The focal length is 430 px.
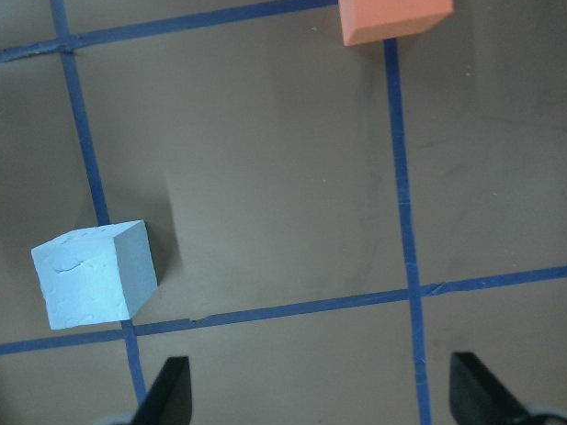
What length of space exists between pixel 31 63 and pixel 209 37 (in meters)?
0.15

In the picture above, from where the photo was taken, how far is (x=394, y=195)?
385mm

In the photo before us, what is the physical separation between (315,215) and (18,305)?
302 millimetres

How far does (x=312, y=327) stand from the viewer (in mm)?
415

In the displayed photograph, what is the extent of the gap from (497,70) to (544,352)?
27.4cm

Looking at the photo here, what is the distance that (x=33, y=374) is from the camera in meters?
0.43

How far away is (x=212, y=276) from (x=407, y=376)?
0.22 m

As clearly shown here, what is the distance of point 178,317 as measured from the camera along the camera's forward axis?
41.6 centimetres

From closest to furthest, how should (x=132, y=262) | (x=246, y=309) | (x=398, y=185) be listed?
(x=132, y=262)
(x=398, y=185)
(x=246, y=309)

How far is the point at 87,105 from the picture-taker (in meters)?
0.37

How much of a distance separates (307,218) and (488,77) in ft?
0.65

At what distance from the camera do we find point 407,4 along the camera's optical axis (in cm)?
29.5

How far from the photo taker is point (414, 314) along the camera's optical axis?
409 millimetres

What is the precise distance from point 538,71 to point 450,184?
0.386 feet

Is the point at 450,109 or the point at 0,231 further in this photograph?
the point at 0,231

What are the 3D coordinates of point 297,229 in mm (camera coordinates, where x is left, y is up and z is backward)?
(-13, -15, -394)

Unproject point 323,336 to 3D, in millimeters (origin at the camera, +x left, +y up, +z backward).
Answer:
(-38, -121, -416)

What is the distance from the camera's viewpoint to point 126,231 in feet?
1.17

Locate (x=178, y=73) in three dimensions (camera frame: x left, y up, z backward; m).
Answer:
(0.090, 0.119, -0.366)

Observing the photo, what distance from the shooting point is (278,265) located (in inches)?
15.83

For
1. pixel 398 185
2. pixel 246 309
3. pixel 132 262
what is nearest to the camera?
pixel 132 262

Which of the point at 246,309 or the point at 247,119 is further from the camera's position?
the point at 246,309
